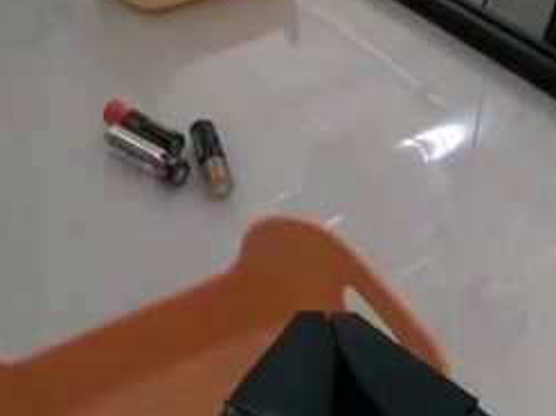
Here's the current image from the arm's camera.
Question: What depth would a depth sensor at the camera report for pixel (404, 261) (centimetres)?
Answer: 34.8 centimetres

Question: What depth would a depth sensor at the camera report for pixel (82, 410) (centimetres)?
Answer: 27.6 centimetres

Question: What depth would a depth sensor at the camera report for pixel (25, 109) (centimetres)?
Answer: 42.0 centimetres

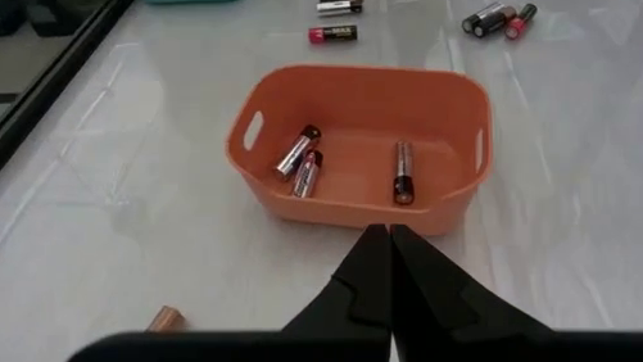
Question: What depth would a depth sensor at the camera report for pixel (584, 247) (centimetres)?
Answer: 23.9 centimetres

Question: What depth would a depth sensor at the camera report for pixel (548, 216) (centimetres)?
Answer: 25.6 centimetres

Question: What depth would a depth sensor at the camera report for pixel (14, 104) (centimetres)?
Answer: 37.9 centimetres

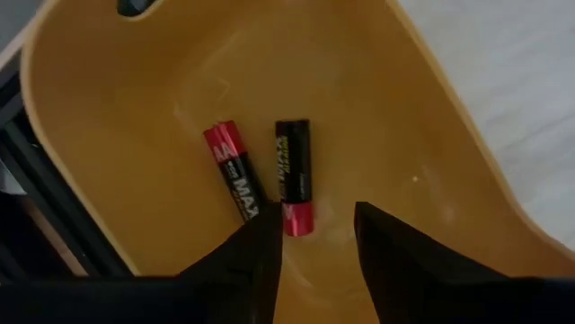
Question: What depth would a depth sensor at the camera report for pixel (130, 262) (centimetres)?
Answer: 8.6 centimetres

Question: What depth would a depth sensor at the camera report for pixel (512, 157) (centimetres)?
Answer: 11.5 centimetres

Question: What depth would a depth sensor at the camera report for pixel (321, 158) (centimetres)?
Answer: 12.6 centimetres

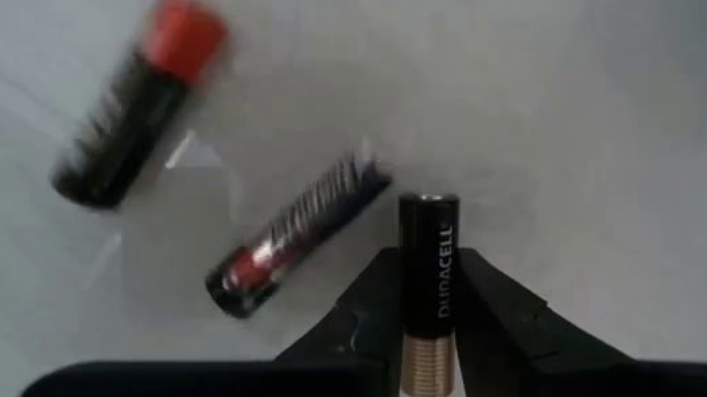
Question: What depth would a depth sensor at the camera report for pixel (684, 28) (centimetres)?
Answer: 11.4 centimetres

Question: What depth would a depth sensor at the camera report for pixel (575, 124) (centimetres)?
Answer: 11.7 centimetres

Question: What depth would a depth sensor at the camera report for pixel (496, 46) (centimetres)?
Answer: 11.3 centimetres

